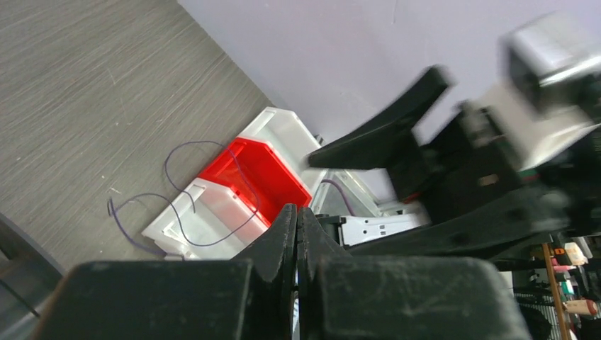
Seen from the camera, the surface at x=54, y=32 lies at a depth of 441 mm.
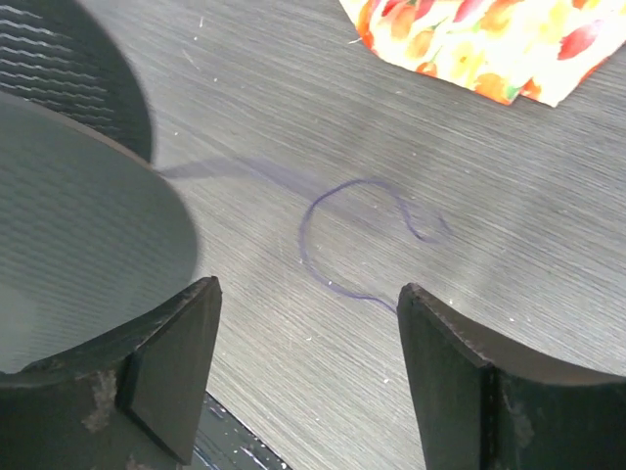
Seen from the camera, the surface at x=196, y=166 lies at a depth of 448 mm.
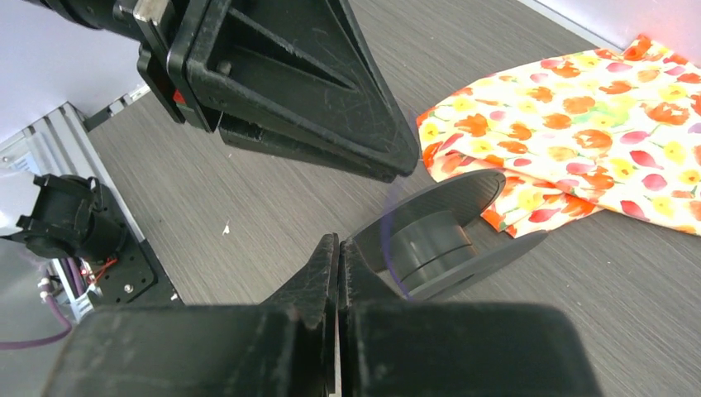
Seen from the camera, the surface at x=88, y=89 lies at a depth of 647 mm.
